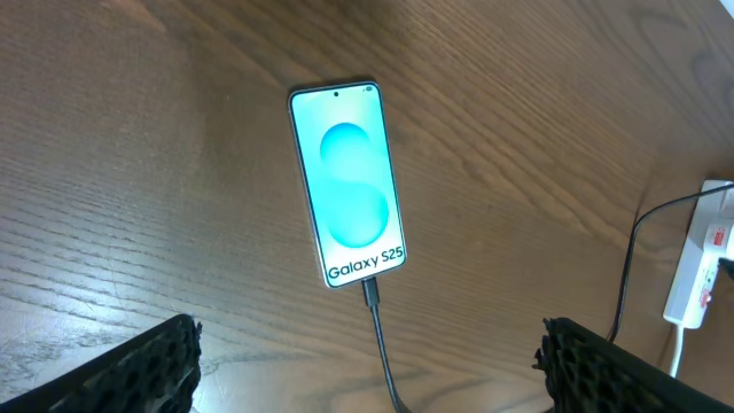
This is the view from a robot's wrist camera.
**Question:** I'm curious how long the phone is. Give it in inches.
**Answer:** 5.7 in.

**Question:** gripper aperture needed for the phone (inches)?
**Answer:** 2.7 in.

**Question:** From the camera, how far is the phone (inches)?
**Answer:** 10.5 in.

